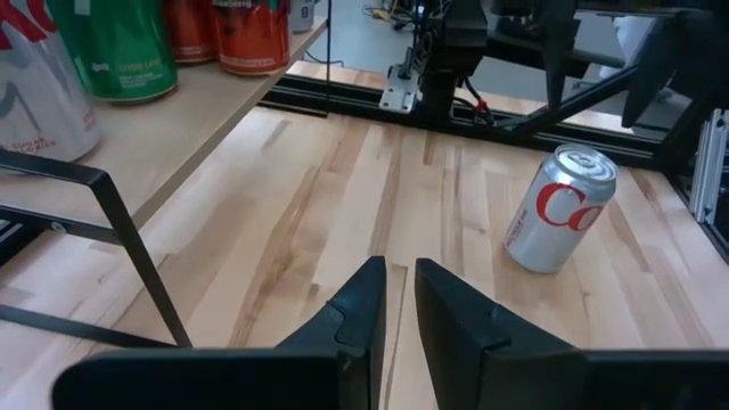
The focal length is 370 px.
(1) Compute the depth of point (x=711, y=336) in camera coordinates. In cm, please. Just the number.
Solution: 34.7
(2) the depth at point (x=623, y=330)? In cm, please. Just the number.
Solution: 34.2
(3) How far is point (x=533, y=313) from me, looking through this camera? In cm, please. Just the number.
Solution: 34.8
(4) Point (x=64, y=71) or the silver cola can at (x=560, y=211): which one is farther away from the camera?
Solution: silver cola can at (x=560, y=211)
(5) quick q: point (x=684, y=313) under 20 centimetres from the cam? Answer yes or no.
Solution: No.
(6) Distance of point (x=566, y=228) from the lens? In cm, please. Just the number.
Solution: 34.0
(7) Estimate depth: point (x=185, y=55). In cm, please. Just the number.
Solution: 32.4
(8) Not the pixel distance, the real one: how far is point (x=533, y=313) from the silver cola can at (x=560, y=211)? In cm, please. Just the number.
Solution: 10.0
